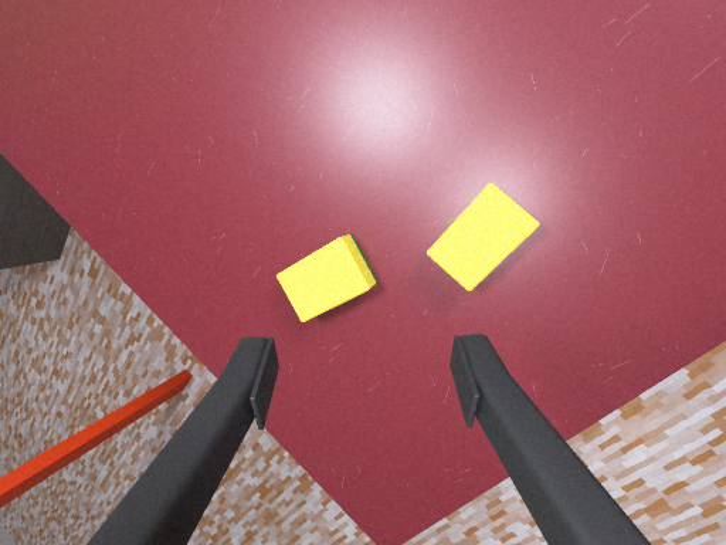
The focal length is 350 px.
Q: the depth at the sponge located at (482, 237)? Report lengths in metres.
A: Maybe 0.328 metres.
Q: Range to the point at (126, 373)? Report lengths in metres.
A: The point at (126, 373) sits about 1.935 metres away.
Q: Check if the point at (153, 378) is closer to camera than the point at (210, 347). Write 1 for yes and 0 for no.
A: 0
Q: How far does the camera sit from the point at (20, 216)? Report lengths in metres.
A: 1.578 metres or so.
Q: What's the camera's distance to the point at (712, 341)? Report lengths in metres.
A: The depth is 0.309 metres.
Q: how far away is the point at (237, 481) from the camera in this shot
Report lengths in metres.
A: Its depth is about 1.811 metres.
Q: Give an estimate of the distance between the sponge located at (482, 237) and the point at (20, 216). Report lengths in metres.
A: Around 2.068 metres, point to point.
Q: Report the depth value at the point at (367, 440). Report lengths in metres.
A: 0.463 metres from the camera.
